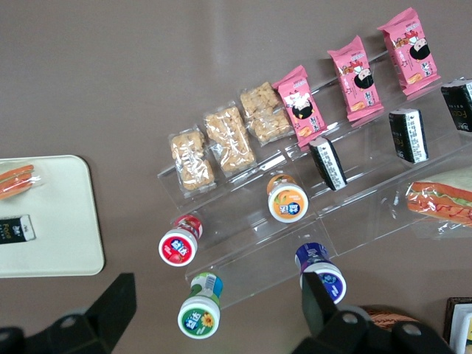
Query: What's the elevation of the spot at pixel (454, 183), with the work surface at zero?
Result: 20.3 cm
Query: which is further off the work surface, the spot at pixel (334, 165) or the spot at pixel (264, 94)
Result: The spot at pixel (334, 165)
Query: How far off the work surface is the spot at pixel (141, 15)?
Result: 0.0 cm
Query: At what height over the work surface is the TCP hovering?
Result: 41.3 cm
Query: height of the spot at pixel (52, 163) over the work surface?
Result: 0.0 cm
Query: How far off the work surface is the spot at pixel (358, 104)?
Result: 6.4 cm
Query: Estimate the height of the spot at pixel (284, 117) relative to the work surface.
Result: 5.5 cm
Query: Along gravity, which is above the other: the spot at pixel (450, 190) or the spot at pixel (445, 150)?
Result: The spot at pixel (450, 190)
